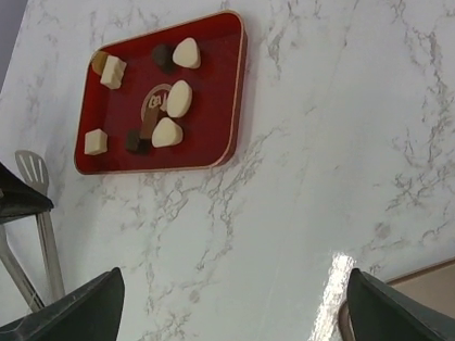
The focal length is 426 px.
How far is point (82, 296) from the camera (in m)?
0.117
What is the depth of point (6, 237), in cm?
63.0
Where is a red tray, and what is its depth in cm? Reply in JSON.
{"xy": [214, 103], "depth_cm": 44.8}
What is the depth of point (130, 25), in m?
0.545
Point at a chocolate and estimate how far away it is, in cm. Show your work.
Position in the image: (178, 98)
Endpoints: (179, 80), (179, 117)
Span in the image = 117 − 80 = 37 px
Actual span ≈ 4.0 cm
Distance = focal length × actual span / span in the image = 426 × 4.0 / 37 = 46.1 cm
